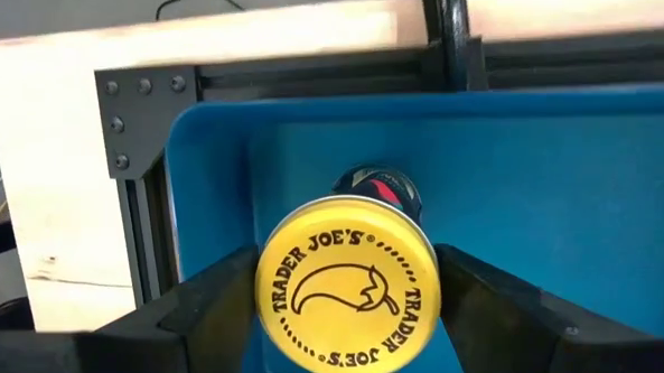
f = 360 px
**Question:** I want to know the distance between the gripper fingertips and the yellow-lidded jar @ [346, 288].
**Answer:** 0.021 metres

